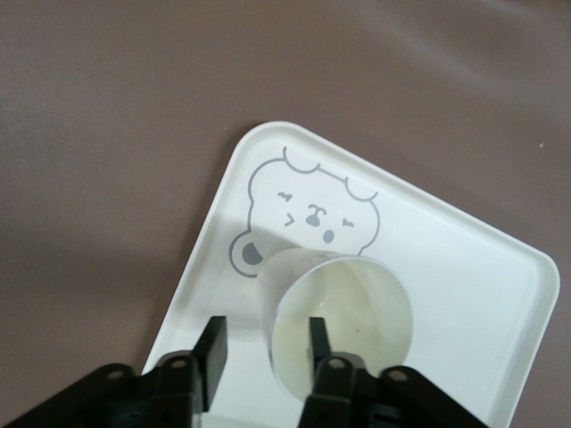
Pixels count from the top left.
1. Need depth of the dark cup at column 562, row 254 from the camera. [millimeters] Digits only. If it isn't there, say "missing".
missing
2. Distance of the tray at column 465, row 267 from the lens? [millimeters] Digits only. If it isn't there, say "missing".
280
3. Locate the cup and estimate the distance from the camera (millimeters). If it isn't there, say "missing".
column 349, row 303, 225 mm
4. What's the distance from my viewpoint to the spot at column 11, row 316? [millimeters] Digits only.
196
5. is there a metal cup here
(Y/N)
N
